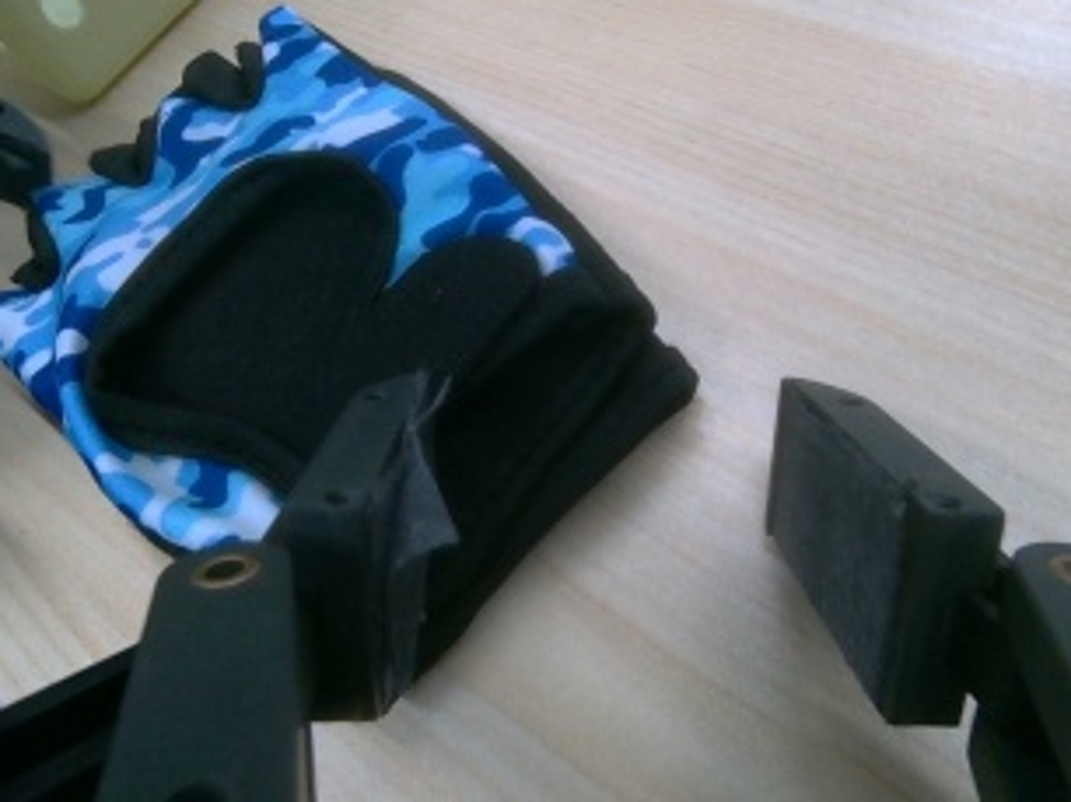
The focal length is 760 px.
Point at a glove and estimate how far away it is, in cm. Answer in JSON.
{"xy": [309, 250], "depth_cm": 11.0}
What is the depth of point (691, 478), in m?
0.120
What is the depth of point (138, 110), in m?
0.192
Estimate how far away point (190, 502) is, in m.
0.095
